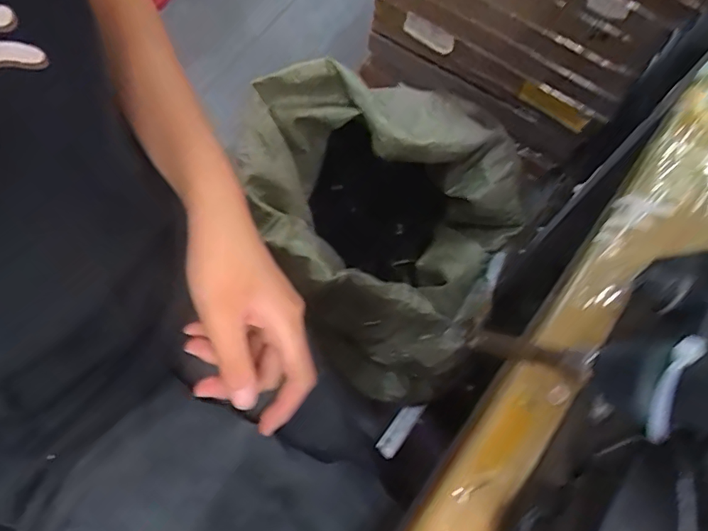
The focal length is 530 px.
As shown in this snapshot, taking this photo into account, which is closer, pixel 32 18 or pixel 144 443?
pixel 32 18

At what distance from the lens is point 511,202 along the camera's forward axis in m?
0.67

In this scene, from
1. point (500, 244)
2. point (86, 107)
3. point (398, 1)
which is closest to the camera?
point (86, 107)

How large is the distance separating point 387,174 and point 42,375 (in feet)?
1.68

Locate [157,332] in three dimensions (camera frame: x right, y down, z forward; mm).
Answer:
(-153, 52, 408)

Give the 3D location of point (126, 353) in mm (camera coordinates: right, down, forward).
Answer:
(-173, 66, 397)

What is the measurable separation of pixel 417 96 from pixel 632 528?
0.55m

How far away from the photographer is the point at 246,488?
15.21 inches

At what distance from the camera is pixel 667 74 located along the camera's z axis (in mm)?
719

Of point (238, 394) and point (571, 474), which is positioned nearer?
point (571, 474)

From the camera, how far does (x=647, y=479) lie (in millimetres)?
150

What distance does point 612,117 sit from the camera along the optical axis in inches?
32.75

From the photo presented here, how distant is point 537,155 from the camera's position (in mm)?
1042

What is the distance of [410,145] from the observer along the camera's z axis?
0.56m

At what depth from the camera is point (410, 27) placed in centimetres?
93.1

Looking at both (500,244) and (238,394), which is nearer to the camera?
(238,394)

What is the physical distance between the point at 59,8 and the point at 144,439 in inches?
11.29

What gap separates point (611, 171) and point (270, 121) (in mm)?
356

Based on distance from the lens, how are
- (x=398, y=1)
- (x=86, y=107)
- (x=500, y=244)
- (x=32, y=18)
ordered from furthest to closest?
1. (x=398, y=1)
2. (x=500, y=244)
3. (x=86, y=107)
4. (x=32, y=18)

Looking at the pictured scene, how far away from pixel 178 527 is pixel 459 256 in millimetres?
405

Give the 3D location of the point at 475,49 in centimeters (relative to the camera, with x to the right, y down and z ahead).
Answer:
(19.9, -35.6, 87.6)

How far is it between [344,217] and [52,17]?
2.042ft

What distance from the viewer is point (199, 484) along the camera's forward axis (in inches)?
15.04
